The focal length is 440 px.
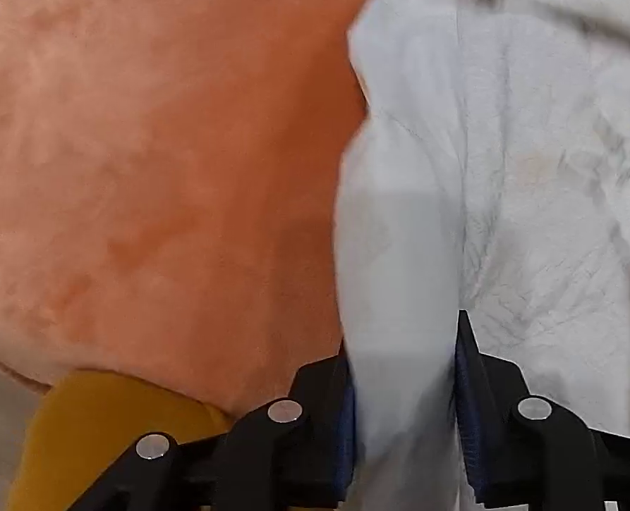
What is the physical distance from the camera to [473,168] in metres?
0.170

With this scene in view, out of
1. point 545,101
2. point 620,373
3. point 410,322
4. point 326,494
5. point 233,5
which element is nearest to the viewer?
point 326,494

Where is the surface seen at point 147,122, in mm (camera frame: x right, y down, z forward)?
(-83, -61, 193)

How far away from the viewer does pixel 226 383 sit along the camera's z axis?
157 millimetres

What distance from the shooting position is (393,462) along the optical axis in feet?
0.325

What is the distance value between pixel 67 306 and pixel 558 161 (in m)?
0.227

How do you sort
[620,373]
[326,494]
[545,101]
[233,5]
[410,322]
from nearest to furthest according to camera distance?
[326,494] < [410,322] < [620,373] < [545,101] < [233,5]

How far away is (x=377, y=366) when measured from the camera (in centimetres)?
10.1

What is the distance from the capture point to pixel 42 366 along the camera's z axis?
0.514 feet

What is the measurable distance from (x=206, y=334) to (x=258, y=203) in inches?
2.30

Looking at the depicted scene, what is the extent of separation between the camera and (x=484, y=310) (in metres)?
0.161

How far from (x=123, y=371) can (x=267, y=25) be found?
0.188m

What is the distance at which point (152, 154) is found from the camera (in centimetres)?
18.6

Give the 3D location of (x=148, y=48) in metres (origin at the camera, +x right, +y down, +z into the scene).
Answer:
(-0.097, -0.110, 0.210)

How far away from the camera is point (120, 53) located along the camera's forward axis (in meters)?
0.208

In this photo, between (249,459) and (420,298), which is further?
(420,298)

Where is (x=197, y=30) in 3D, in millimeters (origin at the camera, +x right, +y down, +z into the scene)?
(-71, -122, 216)

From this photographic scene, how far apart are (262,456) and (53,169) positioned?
178mm

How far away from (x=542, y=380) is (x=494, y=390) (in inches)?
3.52

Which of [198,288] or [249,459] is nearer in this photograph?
[249,459]

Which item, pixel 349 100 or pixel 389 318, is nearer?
pixel 389 318

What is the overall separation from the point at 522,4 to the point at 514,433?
0.784 feet

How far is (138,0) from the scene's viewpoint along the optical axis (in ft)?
0.733
